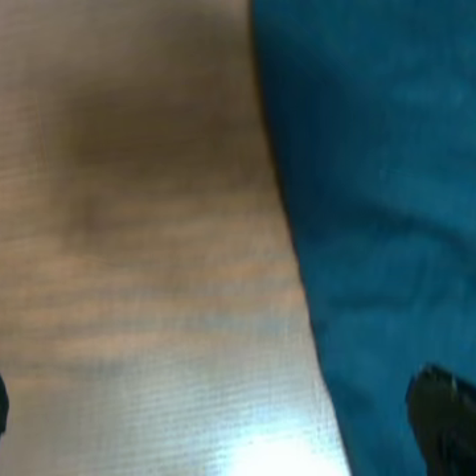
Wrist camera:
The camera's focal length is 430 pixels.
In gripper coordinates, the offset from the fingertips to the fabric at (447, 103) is 5 inches right, 2 inches up and 6 inches forward.
